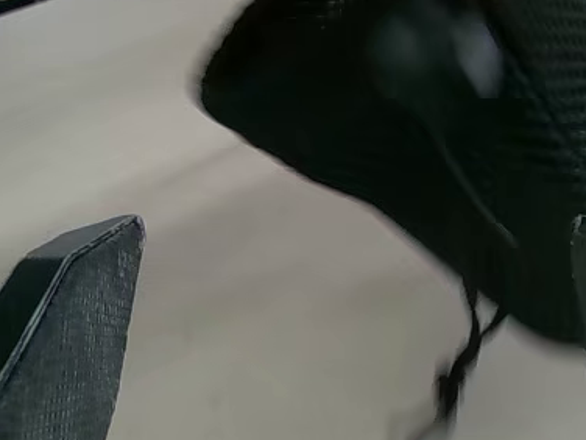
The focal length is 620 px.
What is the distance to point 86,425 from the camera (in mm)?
78

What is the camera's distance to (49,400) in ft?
0.23

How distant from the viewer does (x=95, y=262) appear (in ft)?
0.28

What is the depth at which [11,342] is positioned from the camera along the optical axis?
0.07 meters

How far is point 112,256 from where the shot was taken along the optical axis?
92 millimetres

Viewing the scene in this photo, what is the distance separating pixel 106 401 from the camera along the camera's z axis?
0.09 m

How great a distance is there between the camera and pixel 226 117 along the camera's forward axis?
0.434 ft

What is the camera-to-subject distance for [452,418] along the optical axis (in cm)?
19.8

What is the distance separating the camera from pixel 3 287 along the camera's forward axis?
74 millimetres
